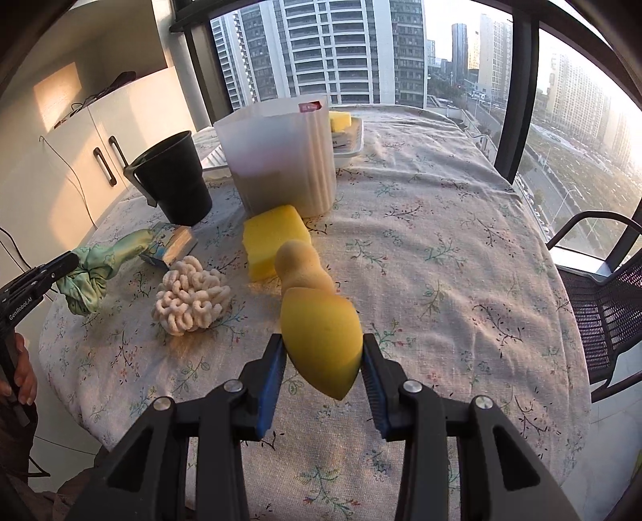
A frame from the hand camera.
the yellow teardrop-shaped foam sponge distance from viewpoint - 9.9 cm
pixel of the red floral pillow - not in the image
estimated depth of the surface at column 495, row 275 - 19.2 cm
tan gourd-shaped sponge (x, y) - column 301, row 265
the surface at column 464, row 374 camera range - 14.7 cm
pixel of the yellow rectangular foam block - column 277, row 237
